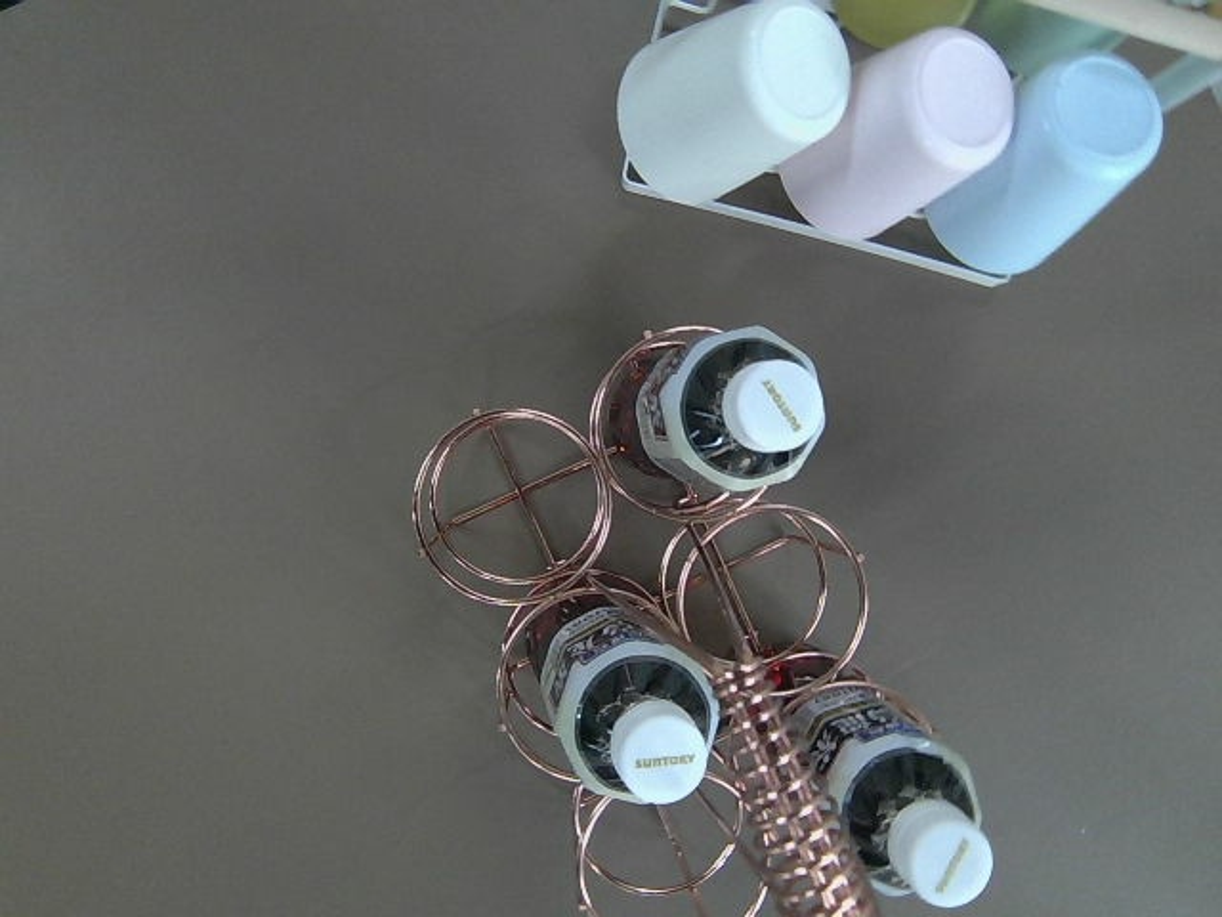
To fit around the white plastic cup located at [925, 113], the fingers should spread 6cm.
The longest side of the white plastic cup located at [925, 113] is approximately 10cm.
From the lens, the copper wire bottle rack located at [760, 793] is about 37cm away.
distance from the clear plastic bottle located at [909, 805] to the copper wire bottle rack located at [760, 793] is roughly 6cm
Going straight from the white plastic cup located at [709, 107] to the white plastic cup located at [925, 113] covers 8cm.
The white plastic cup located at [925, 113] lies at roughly 33cm from the camera.
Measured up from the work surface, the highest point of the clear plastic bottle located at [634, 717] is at 19cm.
